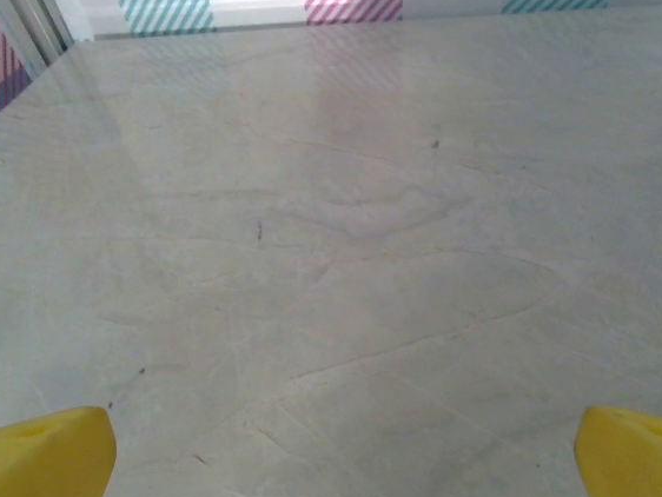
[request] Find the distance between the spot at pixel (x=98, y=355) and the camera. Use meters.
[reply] Somewhere near 0.186 meters.
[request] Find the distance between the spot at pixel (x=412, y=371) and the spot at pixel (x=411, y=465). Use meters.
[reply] About 0.033 meters apart.
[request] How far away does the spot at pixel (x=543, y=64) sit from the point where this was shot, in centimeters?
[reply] 32.1 centimeters from the camera.
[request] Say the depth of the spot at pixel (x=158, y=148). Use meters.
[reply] Roughly 0.290 meters from the viewpoint.
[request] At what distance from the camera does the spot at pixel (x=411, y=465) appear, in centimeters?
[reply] It's roughly 14.4 centimeters from the lens.
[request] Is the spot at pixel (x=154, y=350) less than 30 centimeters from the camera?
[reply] yes
